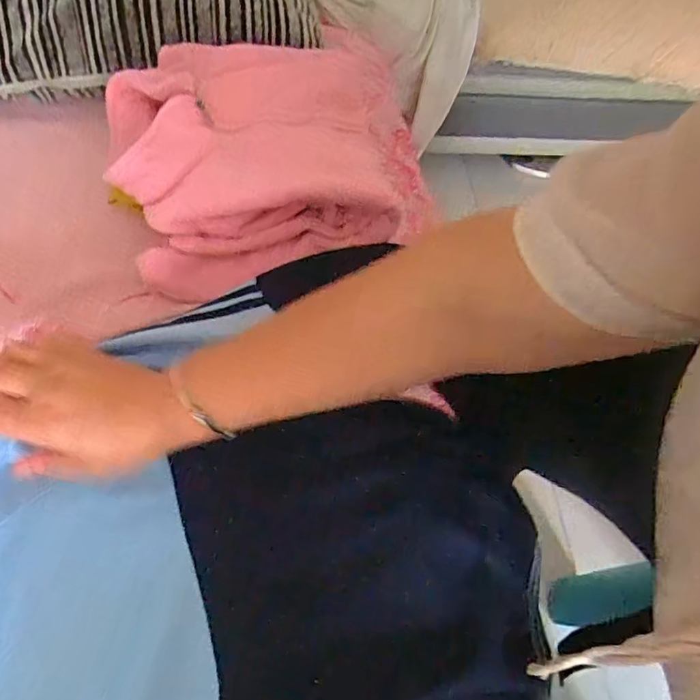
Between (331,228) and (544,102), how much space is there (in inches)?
47.45

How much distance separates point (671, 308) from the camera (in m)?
0.230

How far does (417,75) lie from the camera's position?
1.218 meters

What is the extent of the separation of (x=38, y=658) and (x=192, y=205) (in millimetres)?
358

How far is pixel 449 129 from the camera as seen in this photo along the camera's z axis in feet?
4.905

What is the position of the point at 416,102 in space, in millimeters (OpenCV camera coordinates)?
(165, -613, 1327)

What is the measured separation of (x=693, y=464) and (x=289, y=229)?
369 mm

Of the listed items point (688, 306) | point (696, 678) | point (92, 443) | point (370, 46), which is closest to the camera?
point (688, 306)

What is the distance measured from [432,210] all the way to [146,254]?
0.367 meters

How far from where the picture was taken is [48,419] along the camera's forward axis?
347 millimetres

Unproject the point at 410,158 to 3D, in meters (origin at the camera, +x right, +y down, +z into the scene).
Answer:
(0.084, -0.266, 0.744)

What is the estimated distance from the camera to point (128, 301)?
1.598ft

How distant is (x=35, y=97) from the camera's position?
0.657 metres

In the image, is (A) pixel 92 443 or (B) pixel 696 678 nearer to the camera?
(B) pixel 696 678

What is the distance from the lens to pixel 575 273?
248 millimetres

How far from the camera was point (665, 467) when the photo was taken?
264 millimetres

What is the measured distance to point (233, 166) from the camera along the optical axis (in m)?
0.505

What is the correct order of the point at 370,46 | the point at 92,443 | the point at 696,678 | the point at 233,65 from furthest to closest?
the point at 370,46 → the point at 233,65 → the point at 92,443 → the point at 696,678

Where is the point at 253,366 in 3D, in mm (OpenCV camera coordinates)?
(-63, 11, 349)

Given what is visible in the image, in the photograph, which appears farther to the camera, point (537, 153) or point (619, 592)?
point (537, 153)

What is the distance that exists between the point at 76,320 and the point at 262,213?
19.4cm

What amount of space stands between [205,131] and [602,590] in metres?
0.733

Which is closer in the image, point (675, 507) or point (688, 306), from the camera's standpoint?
point (688, 306)
